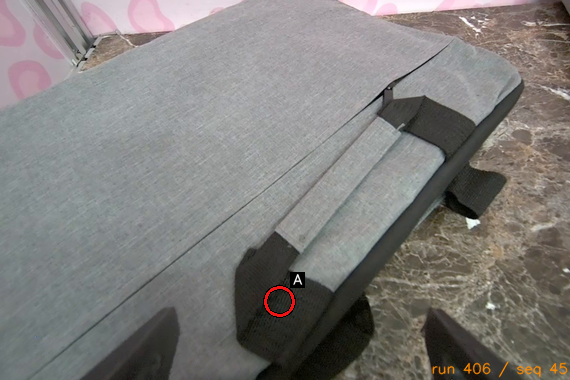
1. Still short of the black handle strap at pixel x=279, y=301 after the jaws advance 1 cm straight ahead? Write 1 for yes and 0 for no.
1
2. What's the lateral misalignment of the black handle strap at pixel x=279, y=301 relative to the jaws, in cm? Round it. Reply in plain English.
Compared with the fingertips, the black handle strap at pixel x=279, y=301 sits off to the side by 1 cm left.
